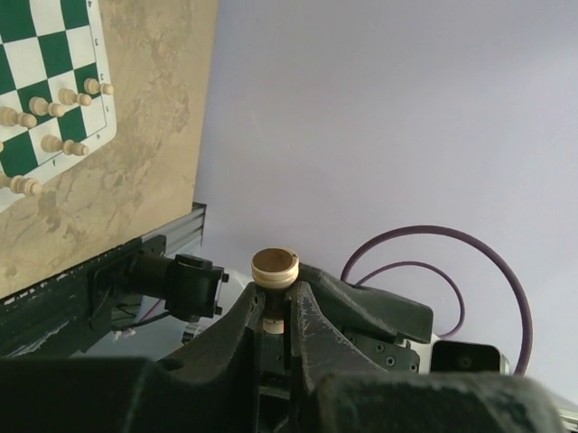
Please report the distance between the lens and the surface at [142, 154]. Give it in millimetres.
Approximately 573 millimetres.

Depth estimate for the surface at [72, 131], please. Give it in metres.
Estimated at 0.417 metres.

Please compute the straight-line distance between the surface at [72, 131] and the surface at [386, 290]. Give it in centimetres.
roughly 65.3 centimetres

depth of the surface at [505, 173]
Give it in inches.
Close to 29.3 inches.

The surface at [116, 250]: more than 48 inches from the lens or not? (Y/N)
N

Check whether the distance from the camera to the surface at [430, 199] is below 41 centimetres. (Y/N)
N

